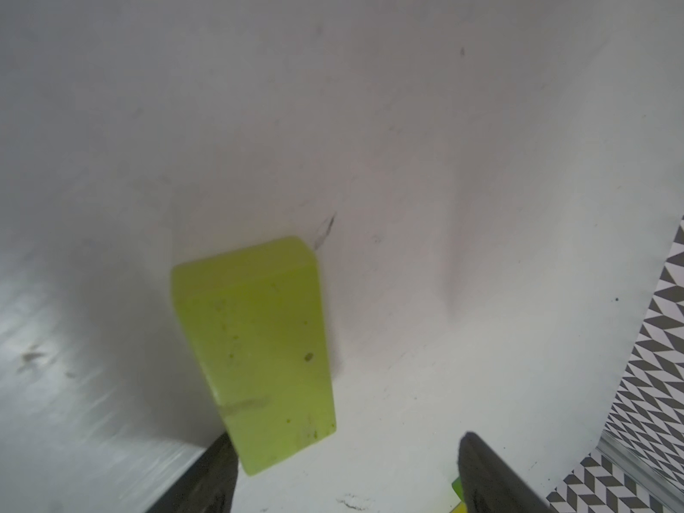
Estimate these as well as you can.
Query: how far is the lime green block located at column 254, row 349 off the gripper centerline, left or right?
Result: 0.7 inches to the left, approximately.
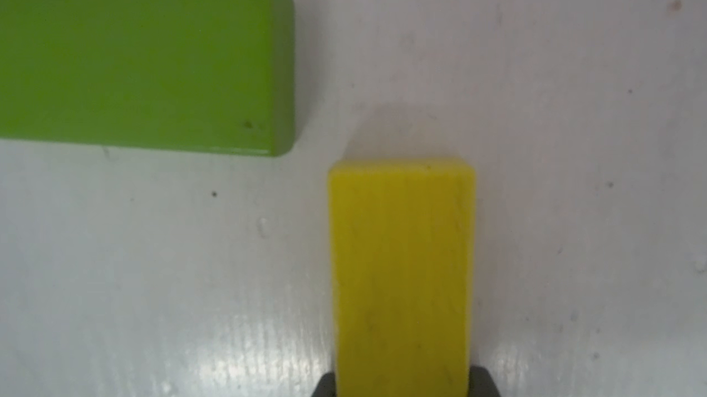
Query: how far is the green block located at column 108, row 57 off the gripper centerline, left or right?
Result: 2.0 inches to the left, approximately.
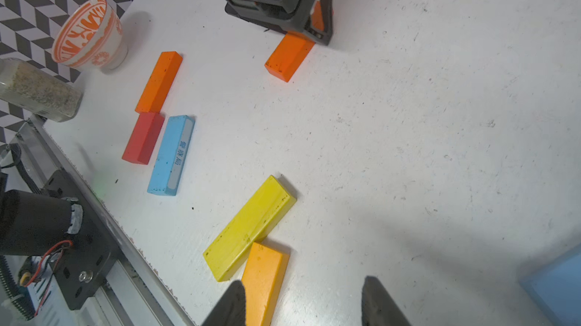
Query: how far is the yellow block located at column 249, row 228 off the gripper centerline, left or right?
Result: 1.3 inches to the left, approximately.
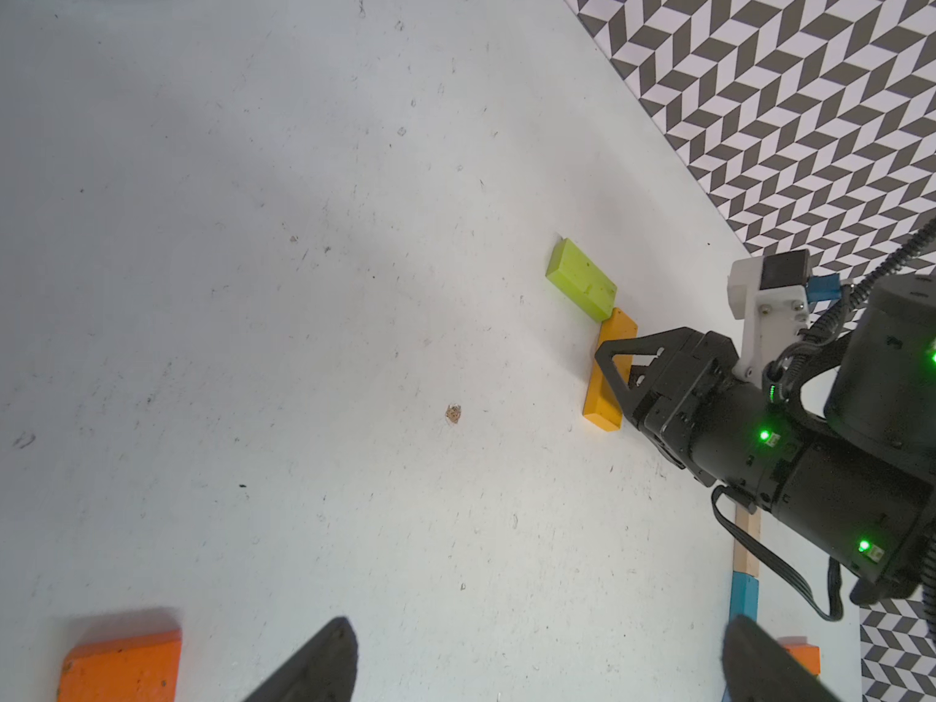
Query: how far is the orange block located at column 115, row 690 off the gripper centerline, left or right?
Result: 5.4 inches to the left, approximately.
